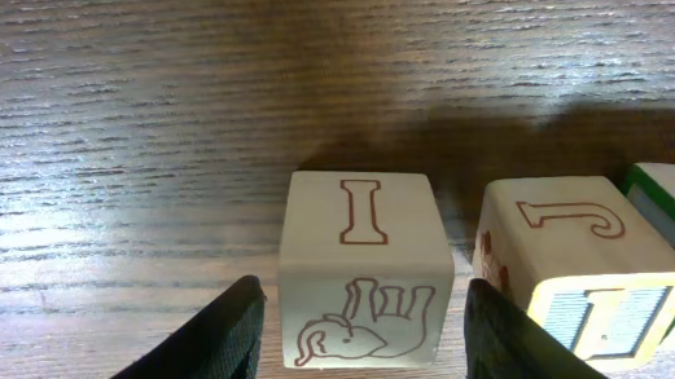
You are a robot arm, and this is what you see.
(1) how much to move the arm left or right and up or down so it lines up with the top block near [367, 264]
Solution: 0.0 inches right, then 0.9 inches up
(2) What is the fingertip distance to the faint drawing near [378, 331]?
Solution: 0.7 inches
